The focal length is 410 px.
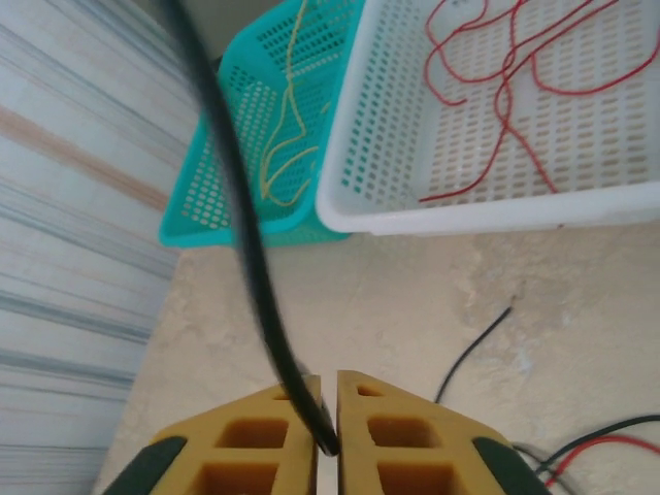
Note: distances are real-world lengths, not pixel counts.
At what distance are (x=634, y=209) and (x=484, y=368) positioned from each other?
160 millimetres

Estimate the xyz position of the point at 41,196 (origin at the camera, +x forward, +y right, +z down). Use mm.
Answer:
(581, -412, -70)

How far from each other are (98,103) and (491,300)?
2.113 feet

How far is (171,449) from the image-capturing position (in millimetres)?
61

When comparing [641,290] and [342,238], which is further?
[342,238]

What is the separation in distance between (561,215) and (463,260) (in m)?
0.14

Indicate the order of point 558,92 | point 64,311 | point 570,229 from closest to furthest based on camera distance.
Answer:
point 570,229 → point 558,92 → point 64,311

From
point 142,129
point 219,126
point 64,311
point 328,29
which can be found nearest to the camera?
point 219,126

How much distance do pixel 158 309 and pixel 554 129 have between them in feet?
2.12

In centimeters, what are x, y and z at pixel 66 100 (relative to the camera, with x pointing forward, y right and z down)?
(60.5, -39.2, -21.7)

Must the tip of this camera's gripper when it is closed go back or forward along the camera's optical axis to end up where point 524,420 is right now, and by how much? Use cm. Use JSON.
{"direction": "forward", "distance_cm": 18.4}

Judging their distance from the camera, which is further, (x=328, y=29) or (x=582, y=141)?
(x=328, y=29)

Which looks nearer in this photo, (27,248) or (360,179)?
(360,179)

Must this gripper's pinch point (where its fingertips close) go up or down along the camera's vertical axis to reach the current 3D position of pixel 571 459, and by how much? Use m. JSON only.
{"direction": "down", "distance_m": 0.101}

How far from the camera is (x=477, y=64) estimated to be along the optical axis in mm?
419

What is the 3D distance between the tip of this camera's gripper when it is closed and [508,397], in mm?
246

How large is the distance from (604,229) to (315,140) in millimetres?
359

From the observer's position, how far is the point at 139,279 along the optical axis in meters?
0.69

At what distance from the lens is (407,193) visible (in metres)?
0.40

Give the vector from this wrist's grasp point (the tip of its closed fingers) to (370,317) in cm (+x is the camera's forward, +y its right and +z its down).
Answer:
(29.5, 4.1, 3.5)

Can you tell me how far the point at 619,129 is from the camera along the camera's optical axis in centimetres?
30.7

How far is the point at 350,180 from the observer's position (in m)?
0.35

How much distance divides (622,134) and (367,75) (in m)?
0.22

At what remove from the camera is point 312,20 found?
1.784 ft

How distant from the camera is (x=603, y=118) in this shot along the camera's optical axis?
317mm

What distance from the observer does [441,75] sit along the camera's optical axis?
1.447ft

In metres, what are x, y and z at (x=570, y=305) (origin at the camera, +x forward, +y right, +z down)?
(0.288, 0.174, 0.043)
